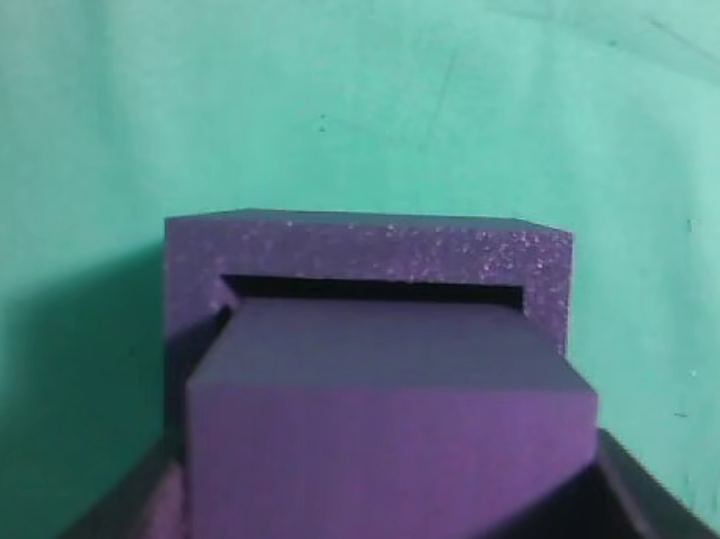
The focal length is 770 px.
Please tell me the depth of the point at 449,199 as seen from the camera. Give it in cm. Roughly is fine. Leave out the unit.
22
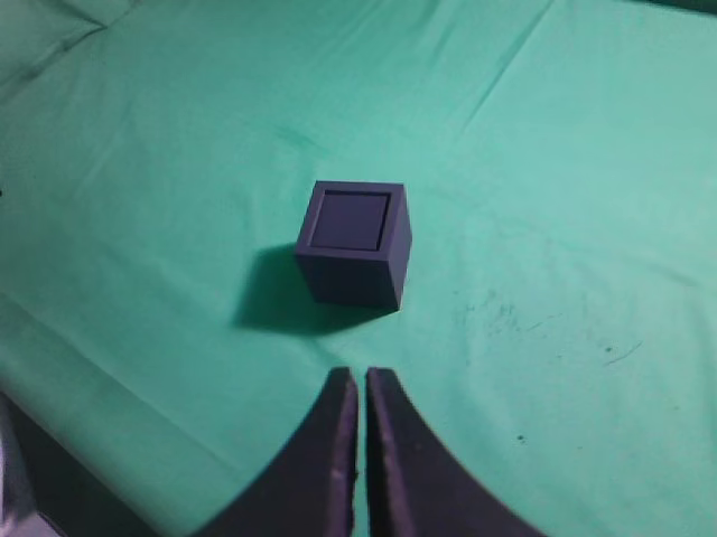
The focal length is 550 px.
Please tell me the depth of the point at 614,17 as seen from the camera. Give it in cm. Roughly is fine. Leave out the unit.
66
